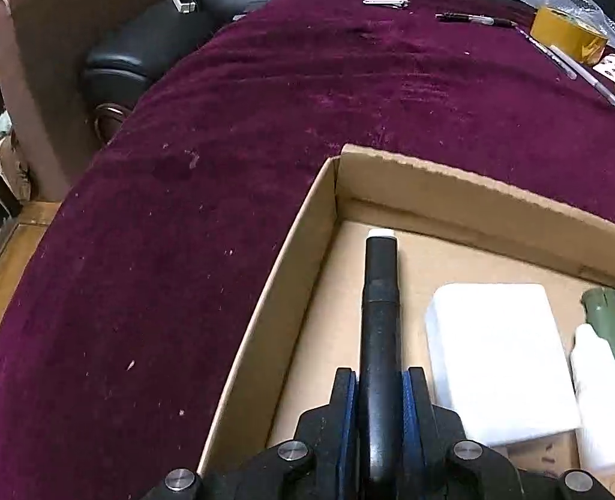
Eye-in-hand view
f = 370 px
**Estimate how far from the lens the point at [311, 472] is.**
2.8 inches

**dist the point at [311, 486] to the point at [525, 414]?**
2.7 inches

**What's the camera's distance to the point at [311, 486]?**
2.6 inches

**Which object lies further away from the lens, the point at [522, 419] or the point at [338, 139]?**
the point at [338, 139]

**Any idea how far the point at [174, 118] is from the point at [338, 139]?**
4.2 inches

